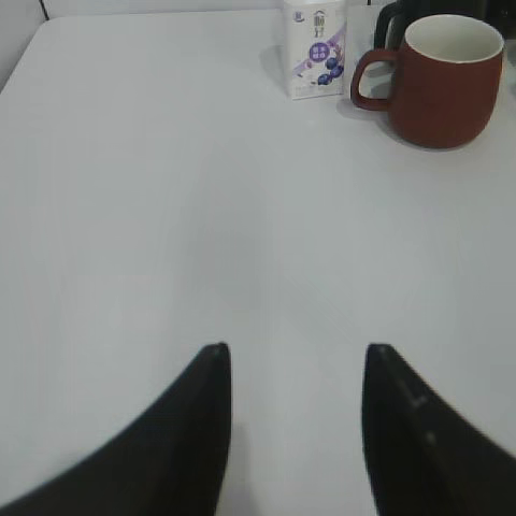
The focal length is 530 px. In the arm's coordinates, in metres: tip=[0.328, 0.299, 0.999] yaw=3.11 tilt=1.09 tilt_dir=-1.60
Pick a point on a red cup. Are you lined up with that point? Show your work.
Red cup: pixel (445, 81)
Going straight down, the gripper lands: below the image
Gap right in the image ≈ 0.117 m
Gap up in the image ≈ 0.310 m
Image right, in the arm's axes = (cos(yaw), sin(yaw)) = (cos(3.11), sin(3.11)) = (-1.000, 0.032)
Image up, in the arm's axes = (-sin(yaw), cos(yaw)) = (-0.032, -1.000)
Move = gap right · image right + gap up · image up = 0.117 · (-1.000, 0.032) + 0.310 · (-0.032, -1.000) = (-0.127, -0.306) m
Goal = tip + move = (0.328, 0.299) + (-0.127, -0.306) = (0.201, -0.007) m
Distance to move = √((-0.127)² + (-0.306)²) = 0.331 m
Lined up (within 0.02 m)? 0.331 ≥ 0.02, so no
